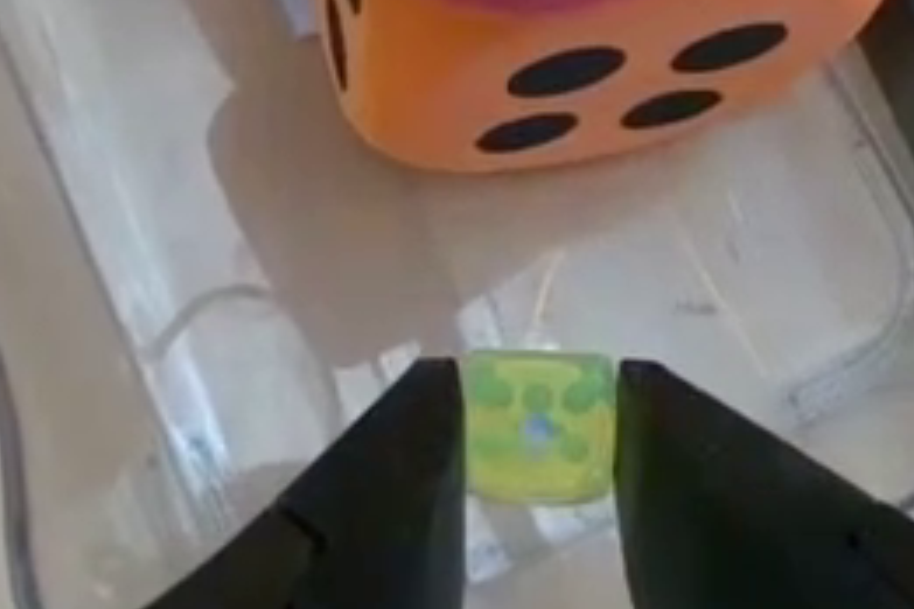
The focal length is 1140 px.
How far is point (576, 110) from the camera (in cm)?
18.2
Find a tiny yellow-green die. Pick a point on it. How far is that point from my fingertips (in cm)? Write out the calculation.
Where the fingertips would meet: pixel (555, 411), depth: about 10.9 cm
Tiny yellow-green die: pixel (534, 428), depth: about 10.8 cm
Forward = object depth - fingertip depth = 10.8 - 10.9 = -0.1 cm
Right of the fingertips: about -0.2 cm
Down from the fingertips: about 0.1 cm
Total distance = sqrt(forward^2 + right^2 + down^2) = sqrt((-0.1)^2 + (-0.2)^2 + 0.1^2) = 0.2 cm
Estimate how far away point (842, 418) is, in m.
0.212
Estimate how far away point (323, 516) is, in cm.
7.3
